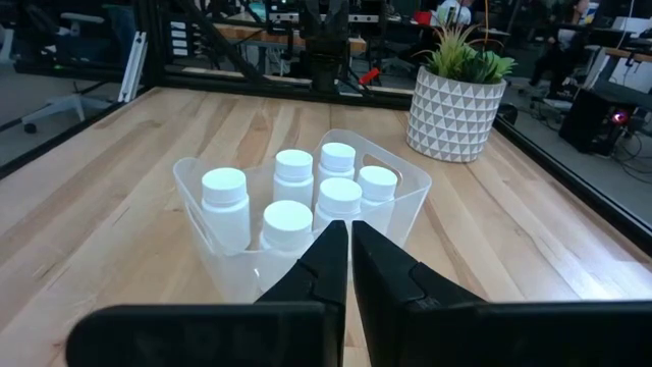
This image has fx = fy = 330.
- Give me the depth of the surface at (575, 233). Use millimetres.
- ~395 millimetres
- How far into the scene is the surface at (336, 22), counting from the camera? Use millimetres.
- ~512 millimetres
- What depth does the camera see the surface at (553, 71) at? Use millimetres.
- ~3967 millimetres
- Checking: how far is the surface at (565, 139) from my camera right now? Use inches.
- ~134.7 inches
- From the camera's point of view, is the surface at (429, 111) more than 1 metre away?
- no
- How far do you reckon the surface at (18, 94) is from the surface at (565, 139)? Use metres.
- ~5.010 metres
